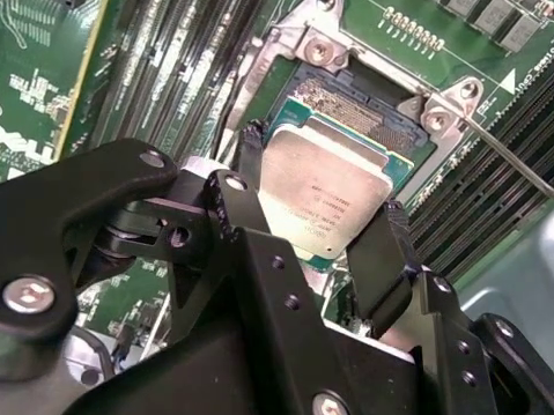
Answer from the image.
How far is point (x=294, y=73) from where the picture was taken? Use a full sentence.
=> Seen from the camera, point (x=294, y=73) lies at a depth of 147 mm.
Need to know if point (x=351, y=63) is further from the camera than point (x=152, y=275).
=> no
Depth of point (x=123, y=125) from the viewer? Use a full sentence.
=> Point (x=123, y=125) is at a depth of 160 mm.
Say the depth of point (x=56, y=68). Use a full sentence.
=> From the lens, point (x=56, y=68) is about 152 mm away.
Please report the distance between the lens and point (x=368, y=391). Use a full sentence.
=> Point (x=368, y=391) has a depth from the camera of 79 mm.
